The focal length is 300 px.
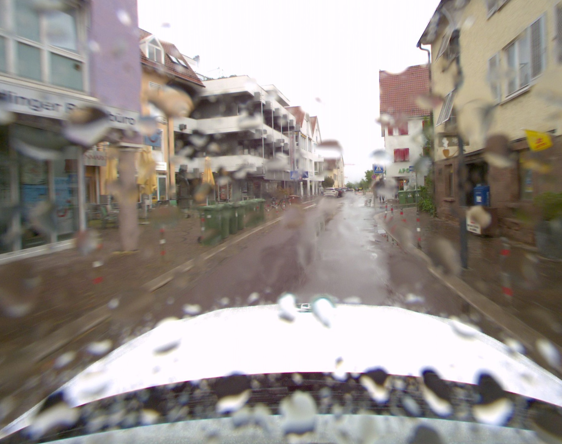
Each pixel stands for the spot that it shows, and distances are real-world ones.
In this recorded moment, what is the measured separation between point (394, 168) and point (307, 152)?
23.7m

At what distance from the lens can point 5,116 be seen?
562cm

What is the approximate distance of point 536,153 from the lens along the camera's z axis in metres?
6.36

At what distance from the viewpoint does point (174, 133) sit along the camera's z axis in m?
27.8

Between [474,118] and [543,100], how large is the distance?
10.9ft

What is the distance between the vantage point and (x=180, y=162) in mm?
26692

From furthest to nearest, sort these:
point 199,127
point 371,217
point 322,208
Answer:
point 199,127 > point 322,208 > point 371,217

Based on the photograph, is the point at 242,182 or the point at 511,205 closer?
the point at 511,205

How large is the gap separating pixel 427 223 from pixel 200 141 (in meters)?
23.8

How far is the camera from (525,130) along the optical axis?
5.82 meters

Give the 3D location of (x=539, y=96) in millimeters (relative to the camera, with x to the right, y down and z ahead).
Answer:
(5872, -2792, 6090)

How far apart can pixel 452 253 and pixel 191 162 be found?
982 inches

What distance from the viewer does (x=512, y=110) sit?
707 cm

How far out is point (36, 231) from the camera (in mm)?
8864

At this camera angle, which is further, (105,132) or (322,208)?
(322,208)

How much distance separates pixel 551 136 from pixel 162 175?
24.2m

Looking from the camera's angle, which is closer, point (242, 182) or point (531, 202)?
point (531, 202)

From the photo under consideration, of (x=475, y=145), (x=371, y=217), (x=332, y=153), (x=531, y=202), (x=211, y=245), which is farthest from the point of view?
(x=332, y=153)

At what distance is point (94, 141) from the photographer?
8526 mm

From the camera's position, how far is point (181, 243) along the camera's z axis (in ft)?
29.7

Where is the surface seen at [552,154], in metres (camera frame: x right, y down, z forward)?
(5.84, -1.42, 5.86)

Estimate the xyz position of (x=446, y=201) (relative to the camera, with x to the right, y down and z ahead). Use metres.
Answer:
(7.05, -0.85, 12.16)

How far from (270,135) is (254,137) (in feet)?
10.1
